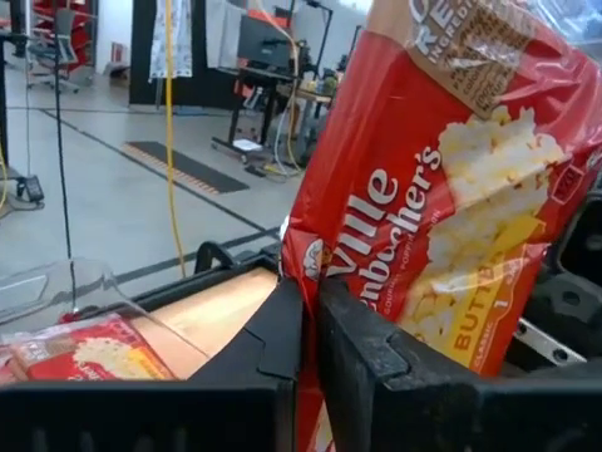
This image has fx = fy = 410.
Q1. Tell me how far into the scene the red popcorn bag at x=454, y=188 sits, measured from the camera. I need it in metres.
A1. 0.117m.

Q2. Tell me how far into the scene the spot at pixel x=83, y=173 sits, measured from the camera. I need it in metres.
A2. 3.038m.

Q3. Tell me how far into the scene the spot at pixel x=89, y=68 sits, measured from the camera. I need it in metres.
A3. 5.032m.

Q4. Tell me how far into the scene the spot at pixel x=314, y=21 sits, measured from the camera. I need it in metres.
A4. 4.863m.

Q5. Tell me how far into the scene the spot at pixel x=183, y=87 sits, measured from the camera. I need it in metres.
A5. 5.448m.

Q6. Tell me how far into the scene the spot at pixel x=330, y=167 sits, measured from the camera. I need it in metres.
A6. 0.101m.

